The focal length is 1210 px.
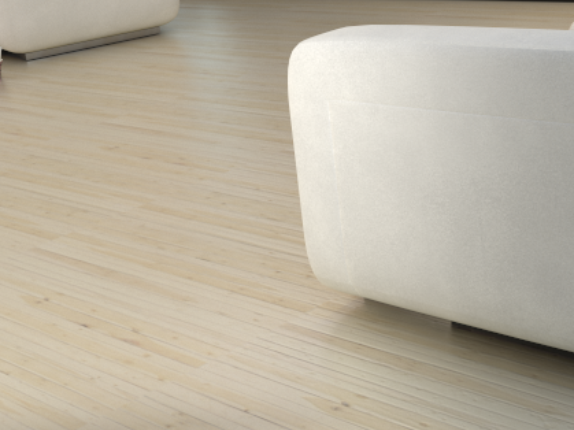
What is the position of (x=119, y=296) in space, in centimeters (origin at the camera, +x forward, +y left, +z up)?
(265, 37, -18)

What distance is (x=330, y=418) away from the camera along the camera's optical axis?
202 cm

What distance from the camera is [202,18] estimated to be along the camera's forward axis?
6.10 metres

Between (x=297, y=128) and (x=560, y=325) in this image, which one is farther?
(x=297, y=128)

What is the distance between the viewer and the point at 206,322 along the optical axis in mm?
2462

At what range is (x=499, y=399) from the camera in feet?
6.64

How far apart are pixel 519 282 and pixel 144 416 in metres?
0.68

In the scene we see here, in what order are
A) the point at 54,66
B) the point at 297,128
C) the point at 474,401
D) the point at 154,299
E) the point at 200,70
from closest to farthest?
the point at 474,401 → the point at 297,128 → the point at 154,299 → the point at 200,70 → the point at 54,66

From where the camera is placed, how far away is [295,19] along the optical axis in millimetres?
5721

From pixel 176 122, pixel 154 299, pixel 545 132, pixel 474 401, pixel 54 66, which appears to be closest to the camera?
pixel 545 132

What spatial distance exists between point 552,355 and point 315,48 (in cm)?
68

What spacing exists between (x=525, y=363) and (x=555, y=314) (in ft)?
0.57

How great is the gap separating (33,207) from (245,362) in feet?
4.28

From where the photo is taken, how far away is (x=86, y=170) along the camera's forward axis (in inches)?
144

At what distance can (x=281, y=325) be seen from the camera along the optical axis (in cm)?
241

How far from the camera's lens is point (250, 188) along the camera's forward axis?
330cm

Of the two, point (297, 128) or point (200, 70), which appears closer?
point (297, 128)

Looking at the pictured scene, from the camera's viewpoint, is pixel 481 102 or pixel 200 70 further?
pixel 200 70

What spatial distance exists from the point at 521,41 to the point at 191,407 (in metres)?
0.83

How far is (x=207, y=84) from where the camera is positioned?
462 cm

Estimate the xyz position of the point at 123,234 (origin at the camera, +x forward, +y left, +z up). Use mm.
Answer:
(3048, 412, -50)

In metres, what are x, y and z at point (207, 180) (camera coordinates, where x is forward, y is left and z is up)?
(3.42, 0.22, 0.10)

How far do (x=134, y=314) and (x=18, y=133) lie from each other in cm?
187
